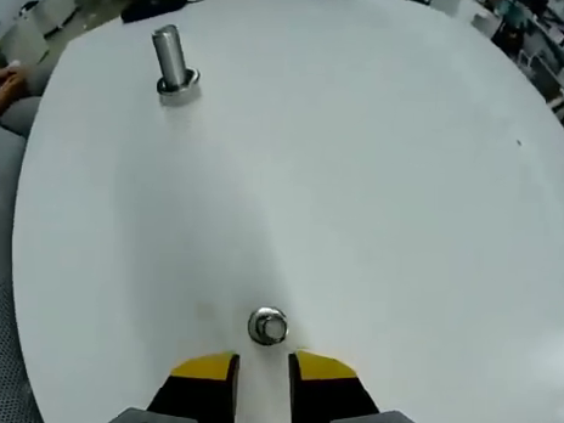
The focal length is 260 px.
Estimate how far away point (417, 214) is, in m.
0.154
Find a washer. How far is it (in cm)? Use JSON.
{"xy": [268, 326], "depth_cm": 13.3}
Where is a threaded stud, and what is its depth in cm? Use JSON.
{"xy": [170, 61], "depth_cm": 15.0}
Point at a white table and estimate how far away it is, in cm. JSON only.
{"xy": [394, 170], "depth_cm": 16.5}
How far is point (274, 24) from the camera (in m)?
0.238
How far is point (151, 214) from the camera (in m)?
0.157
